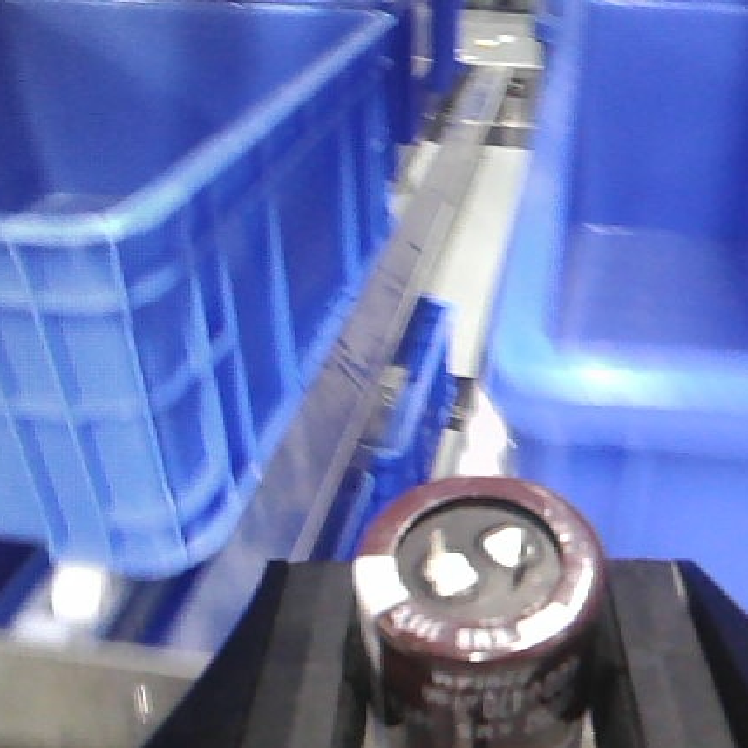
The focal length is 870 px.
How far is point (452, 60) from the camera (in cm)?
95.6
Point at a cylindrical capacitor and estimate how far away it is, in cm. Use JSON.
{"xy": [476, 574], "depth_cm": 9.9}
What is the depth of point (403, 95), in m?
0.726
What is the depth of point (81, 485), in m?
0.357
